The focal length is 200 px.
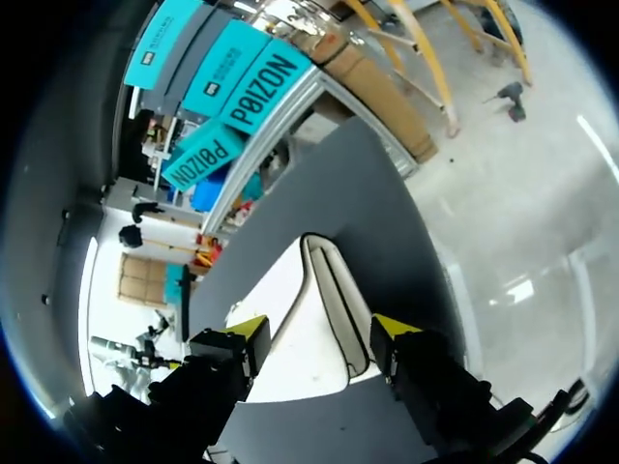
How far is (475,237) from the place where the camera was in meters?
0.679

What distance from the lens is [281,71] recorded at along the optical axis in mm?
463

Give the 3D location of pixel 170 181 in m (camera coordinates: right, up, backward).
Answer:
(-0.628, 0.249, -0.667)

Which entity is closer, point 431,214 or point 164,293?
point 431,214

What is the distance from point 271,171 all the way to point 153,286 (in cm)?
297.0

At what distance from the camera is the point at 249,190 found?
2.102m

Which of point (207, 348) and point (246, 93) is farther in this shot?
point (246, 93)

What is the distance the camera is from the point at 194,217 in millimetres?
3310

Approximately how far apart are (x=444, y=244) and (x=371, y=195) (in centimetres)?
77.6

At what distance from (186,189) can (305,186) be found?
735 millimetres

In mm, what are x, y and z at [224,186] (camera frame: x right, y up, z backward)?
(-406, 231, -783)

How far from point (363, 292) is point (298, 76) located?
0.654 meters

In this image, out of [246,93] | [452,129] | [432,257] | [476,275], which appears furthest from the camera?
[452,129]

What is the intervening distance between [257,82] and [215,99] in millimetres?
148

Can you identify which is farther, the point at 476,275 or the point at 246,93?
the point at 476,275

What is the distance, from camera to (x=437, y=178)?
852 mm

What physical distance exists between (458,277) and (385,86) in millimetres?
805

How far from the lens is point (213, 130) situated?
0.564 m

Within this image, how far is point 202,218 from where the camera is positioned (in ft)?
11.195

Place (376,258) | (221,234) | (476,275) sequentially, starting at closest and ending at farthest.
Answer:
(376,258), (476,275), (221,234)

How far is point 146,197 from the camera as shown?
2.679 m

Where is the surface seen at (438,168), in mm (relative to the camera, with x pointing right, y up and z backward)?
(586, 356, -852)

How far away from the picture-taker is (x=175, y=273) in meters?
1.457
